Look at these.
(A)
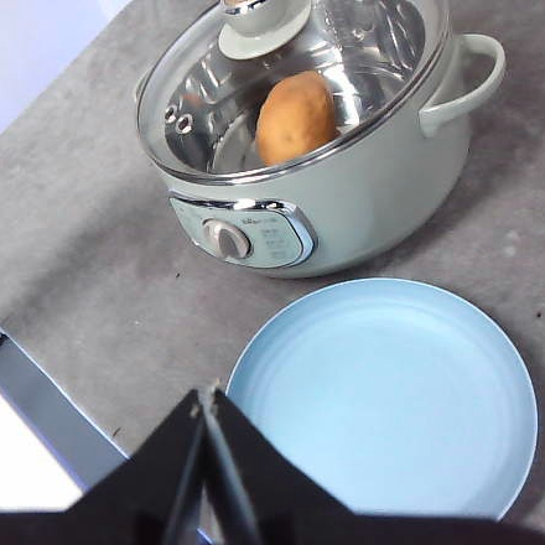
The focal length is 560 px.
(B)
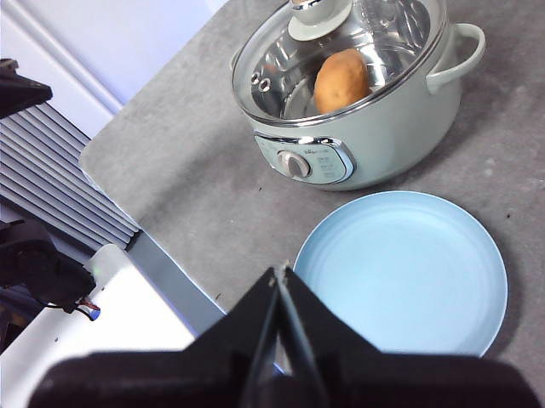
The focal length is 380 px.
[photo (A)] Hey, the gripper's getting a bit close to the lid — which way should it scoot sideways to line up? right
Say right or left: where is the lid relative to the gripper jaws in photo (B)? right
